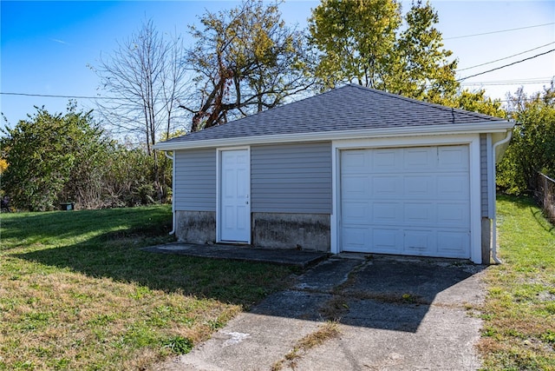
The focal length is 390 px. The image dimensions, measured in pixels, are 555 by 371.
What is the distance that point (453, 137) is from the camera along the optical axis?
663cm

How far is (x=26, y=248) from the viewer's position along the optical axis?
7.99 meters

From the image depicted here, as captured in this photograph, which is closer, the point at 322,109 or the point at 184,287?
the point at 184,287

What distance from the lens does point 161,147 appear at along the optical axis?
9203 mm

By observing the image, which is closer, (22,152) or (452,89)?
(22,152)

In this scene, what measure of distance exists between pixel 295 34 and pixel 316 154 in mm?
13586

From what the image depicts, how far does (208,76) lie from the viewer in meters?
18.8

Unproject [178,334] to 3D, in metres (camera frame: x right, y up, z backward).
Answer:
(-0.92, -1.38, -3.64)

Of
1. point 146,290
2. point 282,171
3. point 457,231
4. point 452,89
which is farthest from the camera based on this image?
point 452,89

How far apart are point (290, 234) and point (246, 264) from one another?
1621mm

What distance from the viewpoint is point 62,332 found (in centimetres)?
369

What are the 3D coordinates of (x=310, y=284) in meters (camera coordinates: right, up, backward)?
(0.47, -1.38, -5.46)

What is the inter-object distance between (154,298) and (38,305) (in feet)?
4.14

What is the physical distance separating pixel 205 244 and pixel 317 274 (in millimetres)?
3530

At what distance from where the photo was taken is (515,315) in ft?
13.0

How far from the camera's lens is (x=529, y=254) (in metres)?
7.00

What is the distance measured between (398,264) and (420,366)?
3573mm

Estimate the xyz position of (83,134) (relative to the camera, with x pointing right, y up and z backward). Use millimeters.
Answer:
(-8268, 2183, -16719)

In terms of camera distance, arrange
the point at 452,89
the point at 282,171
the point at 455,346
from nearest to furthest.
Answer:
the point at 455,346, the point at 282,171, the point at 452,89

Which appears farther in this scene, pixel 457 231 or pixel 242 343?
pixel 457 231

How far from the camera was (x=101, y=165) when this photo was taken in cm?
1694

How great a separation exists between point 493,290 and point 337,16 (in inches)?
625

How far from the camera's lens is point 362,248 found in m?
7.52
